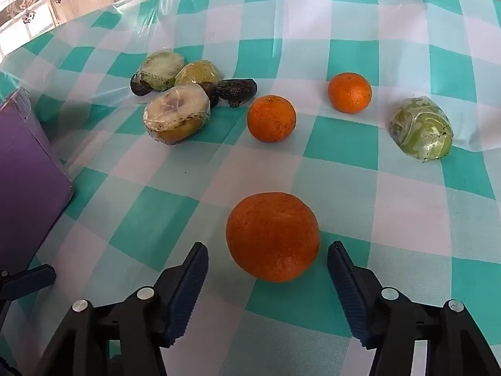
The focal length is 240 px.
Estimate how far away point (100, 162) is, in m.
0.195
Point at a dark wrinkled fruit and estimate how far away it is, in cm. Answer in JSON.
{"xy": [237, 91], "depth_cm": 21.2}
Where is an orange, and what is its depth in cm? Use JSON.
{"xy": [271, 229], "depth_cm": 9.7}
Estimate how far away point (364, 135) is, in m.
0.181
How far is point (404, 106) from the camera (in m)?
0.167
